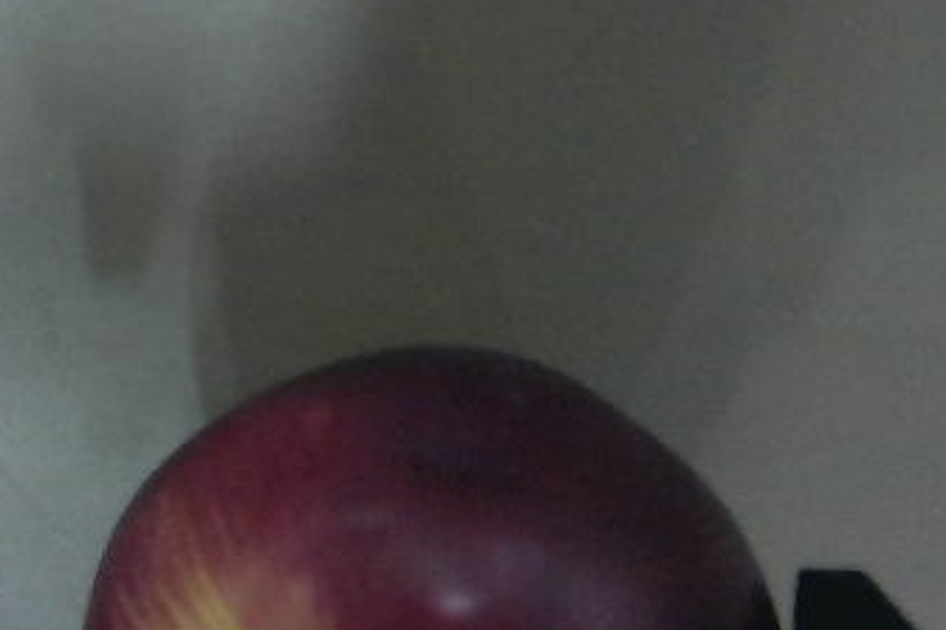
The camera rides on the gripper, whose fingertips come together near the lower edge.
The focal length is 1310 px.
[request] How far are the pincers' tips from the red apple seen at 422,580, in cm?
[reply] About 3.4 centimeters.
